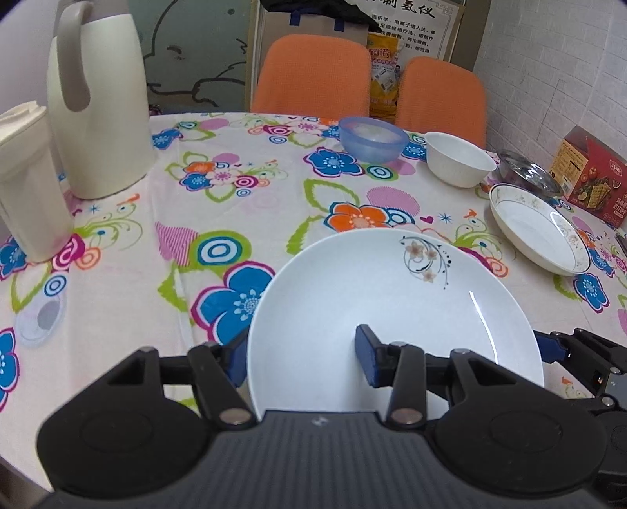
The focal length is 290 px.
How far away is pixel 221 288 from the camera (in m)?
0.202

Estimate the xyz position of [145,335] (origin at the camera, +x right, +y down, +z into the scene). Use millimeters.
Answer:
(-119, 50, 165)

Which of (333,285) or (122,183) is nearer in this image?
(333,285)

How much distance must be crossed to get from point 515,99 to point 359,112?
2.145 feet

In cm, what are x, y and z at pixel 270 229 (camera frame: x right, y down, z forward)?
(-4.7, -2.7, 25.3)

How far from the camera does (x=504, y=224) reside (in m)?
0.274

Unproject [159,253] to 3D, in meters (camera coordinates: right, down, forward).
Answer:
(-0.136, -0.006, 0.216)

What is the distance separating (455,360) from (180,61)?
1.571 metres

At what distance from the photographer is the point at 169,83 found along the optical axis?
3.669 feet

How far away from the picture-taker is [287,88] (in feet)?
2.515

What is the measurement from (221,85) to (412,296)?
144.3 cm

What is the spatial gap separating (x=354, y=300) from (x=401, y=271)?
0.122 feet

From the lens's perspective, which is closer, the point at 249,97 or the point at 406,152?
the point at 406,152

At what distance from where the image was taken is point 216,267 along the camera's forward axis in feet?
0.704

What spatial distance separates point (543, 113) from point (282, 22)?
0.990m

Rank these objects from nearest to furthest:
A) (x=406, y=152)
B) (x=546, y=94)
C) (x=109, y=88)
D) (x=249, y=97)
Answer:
(x=109, y=88)
(x=406, y=152)
(x=546, y=94)
(x=249, y=97)

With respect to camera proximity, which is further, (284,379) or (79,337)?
(79,337)

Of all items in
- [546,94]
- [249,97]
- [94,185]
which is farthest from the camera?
[249,97]

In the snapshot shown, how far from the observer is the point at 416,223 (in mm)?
289

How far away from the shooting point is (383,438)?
2.07 inches

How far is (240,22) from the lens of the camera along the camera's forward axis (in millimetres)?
948

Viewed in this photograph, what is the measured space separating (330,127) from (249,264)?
0.323 meters

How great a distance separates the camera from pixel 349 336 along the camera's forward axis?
14.5 cm
